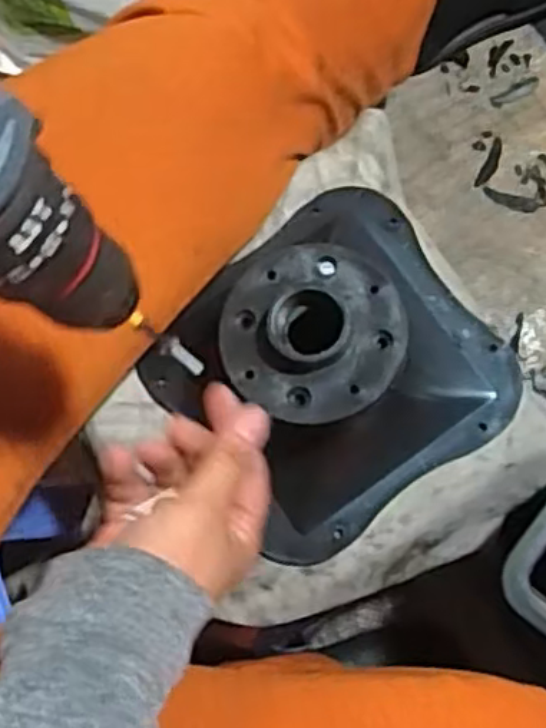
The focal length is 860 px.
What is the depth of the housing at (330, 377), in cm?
46.8
